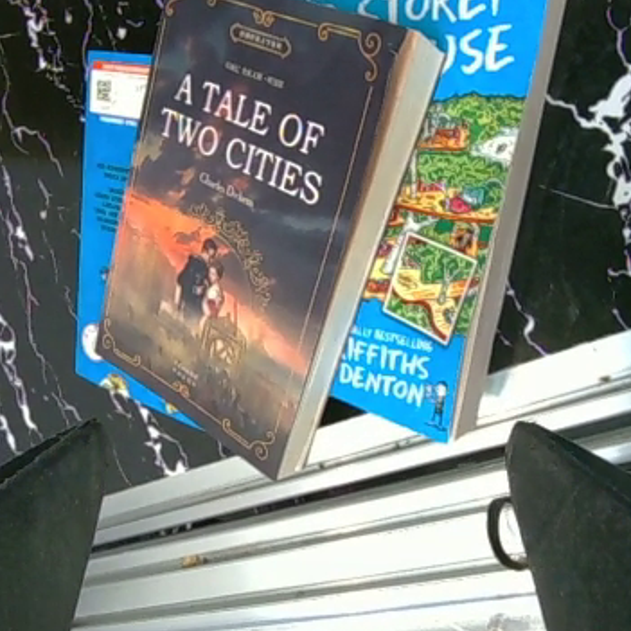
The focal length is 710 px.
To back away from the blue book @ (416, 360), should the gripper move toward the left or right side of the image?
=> left
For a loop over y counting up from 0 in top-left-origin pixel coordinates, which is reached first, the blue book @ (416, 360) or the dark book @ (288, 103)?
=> the dark book
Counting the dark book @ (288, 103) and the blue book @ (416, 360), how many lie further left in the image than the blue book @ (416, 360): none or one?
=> one
